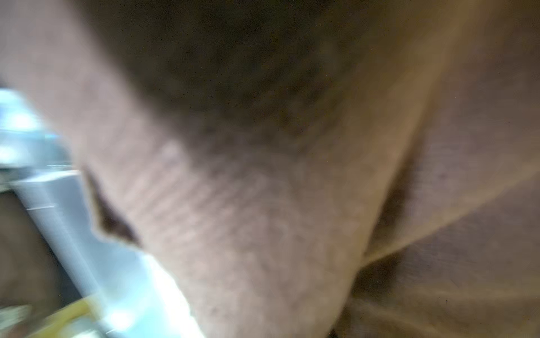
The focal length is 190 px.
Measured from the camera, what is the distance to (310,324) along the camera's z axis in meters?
0.061

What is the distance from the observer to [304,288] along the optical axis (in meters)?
0.076

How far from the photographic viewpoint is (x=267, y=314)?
7.6cm

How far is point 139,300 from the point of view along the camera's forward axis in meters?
0.353

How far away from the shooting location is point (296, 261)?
73mm

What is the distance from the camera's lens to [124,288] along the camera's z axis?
375 millimetres

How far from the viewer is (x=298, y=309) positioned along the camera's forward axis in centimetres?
6.7

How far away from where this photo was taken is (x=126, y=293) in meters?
0.379
